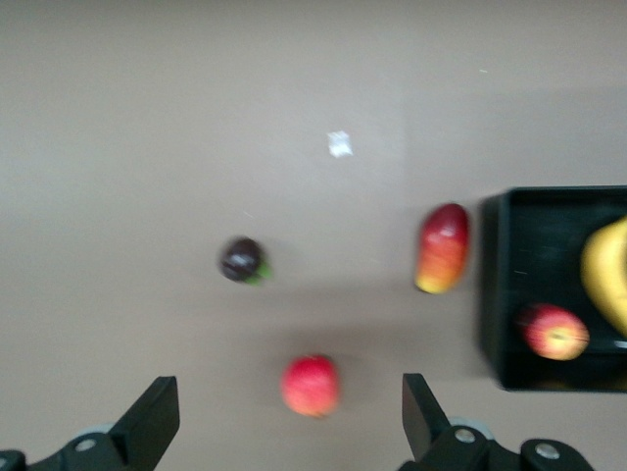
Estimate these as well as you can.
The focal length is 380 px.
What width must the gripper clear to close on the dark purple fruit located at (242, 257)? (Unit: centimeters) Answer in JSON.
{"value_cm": 5.1}
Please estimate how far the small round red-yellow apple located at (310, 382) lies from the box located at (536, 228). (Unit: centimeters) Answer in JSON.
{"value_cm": 37.3}
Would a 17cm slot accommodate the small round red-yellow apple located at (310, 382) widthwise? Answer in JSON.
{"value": true}
